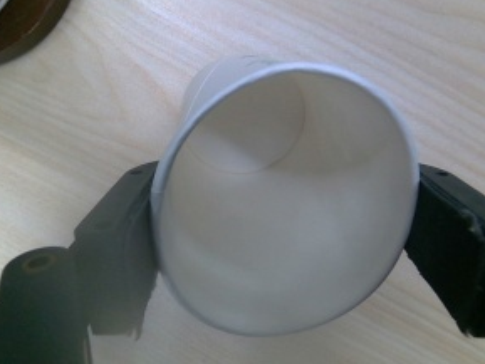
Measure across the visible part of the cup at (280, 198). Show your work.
Actual size ≈ 6.0 cm
Edges: (154, 181), (412, 217)
Size in the image = √((412 − 154)² + (217 − 181)²) = 260 px
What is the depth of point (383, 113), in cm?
8.3
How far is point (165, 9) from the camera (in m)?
0.166
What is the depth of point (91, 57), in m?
0.166
